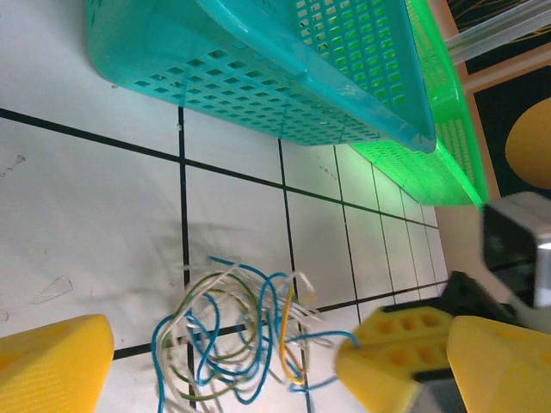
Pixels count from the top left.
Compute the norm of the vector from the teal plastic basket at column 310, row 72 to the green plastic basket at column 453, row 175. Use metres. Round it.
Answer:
0.34m
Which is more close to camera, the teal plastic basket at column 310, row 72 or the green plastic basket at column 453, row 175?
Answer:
The teal plastic basket
